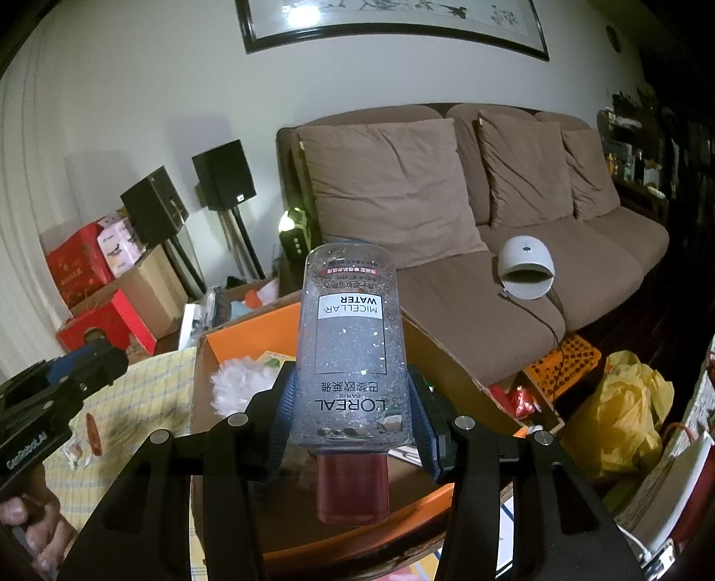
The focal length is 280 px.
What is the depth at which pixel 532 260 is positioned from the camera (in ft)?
1.899

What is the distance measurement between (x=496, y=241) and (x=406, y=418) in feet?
3.120

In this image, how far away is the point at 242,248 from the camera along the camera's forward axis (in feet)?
3.641

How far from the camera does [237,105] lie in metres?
0.802

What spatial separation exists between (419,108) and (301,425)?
1.113 meters

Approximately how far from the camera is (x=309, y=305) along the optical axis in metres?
0.117

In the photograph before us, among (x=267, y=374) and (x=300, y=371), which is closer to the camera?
(x=300, y=371)

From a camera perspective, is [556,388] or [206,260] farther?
[206,260]

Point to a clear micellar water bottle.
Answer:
(346, 339)

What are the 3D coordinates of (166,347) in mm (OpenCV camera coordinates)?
(-591, 164, 732)

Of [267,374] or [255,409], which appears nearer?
[255,409]

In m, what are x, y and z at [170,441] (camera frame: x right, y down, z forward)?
(-0.053, 0.043, 0.061)

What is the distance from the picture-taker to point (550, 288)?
618 millimetres

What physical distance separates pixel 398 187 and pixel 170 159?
89.3 centimetres

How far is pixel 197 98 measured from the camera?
0.734m

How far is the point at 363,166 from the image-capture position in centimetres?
77.0

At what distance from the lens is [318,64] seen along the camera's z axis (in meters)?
0.784

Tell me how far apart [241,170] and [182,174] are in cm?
32.6
